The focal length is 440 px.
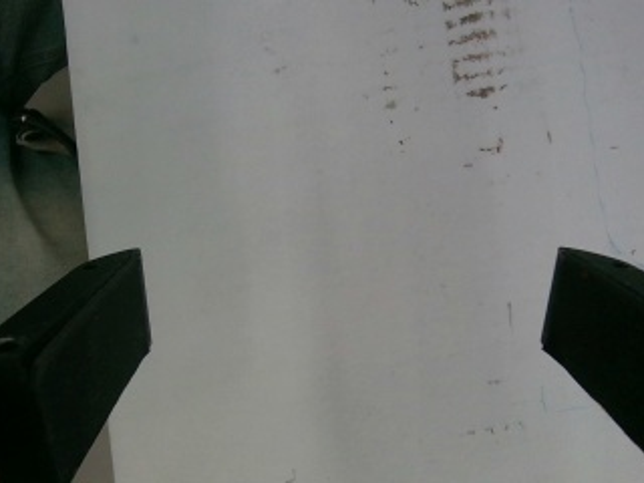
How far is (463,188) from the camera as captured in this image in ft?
0.849

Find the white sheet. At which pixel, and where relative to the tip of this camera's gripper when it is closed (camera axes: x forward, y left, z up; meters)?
(333, 252), offset (0.142, -0.002, 0.000)

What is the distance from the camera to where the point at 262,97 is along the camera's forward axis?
254 mm

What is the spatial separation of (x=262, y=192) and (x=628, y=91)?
0.739 feet

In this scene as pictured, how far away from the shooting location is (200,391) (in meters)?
0.249

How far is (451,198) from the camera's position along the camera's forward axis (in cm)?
25.8

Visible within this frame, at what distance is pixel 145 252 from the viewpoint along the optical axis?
24.9cm

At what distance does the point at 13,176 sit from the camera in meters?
0.361

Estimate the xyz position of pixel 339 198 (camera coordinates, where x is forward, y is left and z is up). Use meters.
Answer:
(0.255, -0.010, 0.025)

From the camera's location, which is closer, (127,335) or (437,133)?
(127,335)

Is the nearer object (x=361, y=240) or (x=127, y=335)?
(x=127, y=335)

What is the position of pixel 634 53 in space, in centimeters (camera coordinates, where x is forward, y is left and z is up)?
(26.6, -18.6, 11.2)

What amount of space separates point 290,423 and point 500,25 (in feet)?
0.867

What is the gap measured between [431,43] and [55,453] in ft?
0.879

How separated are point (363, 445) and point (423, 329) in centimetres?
7.6

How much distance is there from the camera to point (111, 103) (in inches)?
9.83

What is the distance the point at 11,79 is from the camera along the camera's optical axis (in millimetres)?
442
